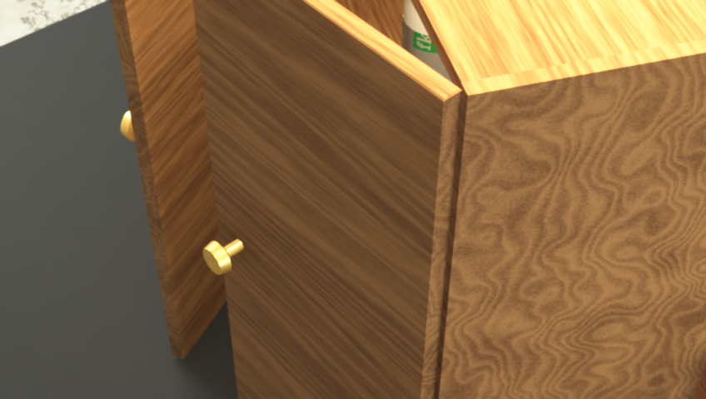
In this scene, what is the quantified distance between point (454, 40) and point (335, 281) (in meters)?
0.24

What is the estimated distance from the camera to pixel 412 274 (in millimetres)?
764

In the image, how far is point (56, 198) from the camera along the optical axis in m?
1.41

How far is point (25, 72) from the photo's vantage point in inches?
61.66

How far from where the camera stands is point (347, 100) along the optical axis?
0.72 meters

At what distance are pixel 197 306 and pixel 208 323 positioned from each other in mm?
48

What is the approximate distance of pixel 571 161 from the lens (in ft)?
2.32

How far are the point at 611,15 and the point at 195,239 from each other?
585 mm

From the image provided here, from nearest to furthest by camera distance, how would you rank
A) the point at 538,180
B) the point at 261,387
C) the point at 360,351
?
the point at 538,180, the point at 360,351, the point at 261,387

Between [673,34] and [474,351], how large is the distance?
26.0 centimetres

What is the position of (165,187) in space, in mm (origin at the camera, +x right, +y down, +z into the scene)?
(-169, -11, 1076)

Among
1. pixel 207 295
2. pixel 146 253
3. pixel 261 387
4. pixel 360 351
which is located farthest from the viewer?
pixel 146 253

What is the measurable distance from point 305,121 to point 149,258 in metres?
0.61

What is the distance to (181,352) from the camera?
1.24m

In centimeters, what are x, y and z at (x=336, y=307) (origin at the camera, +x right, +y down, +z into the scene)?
(-1.2, 8.0, 87.9)

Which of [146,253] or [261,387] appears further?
[146,253]

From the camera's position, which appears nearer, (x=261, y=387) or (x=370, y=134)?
(x=370, y=134)

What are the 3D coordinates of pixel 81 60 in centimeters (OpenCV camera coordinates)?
(-35.9, -18.4, 158.4)

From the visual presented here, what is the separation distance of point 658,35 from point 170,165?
0.52 metres

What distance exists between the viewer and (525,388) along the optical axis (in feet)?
2.86

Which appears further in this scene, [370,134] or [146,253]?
[146,253]

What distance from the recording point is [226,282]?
1029 millimetres

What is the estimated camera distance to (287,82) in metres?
0.77
